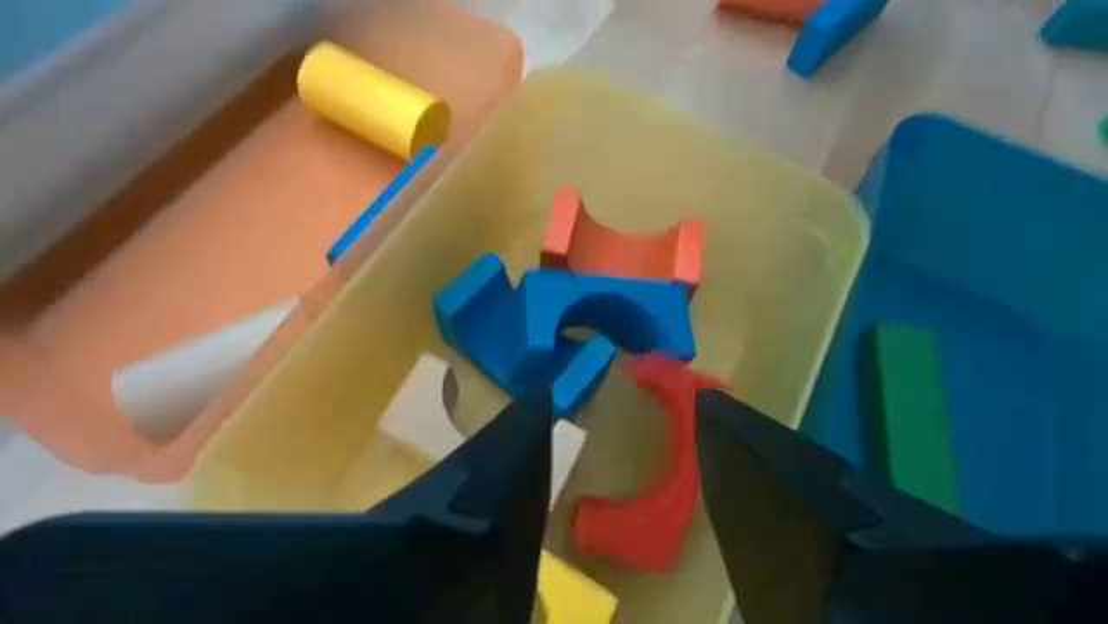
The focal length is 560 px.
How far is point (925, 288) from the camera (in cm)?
25.0
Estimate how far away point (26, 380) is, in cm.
19.6
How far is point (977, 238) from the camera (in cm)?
23.2
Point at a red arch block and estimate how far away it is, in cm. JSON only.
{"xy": [586, 248], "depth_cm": 21.8}
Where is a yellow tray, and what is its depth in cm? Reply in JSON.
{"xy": [298, 456], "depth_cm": 17.3}
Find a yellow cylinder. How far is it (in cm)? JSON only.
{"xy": [352, 92], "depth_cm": 23.3}
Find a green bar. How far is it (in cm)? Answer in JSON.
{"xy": [902, 397], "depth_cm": 20.9}
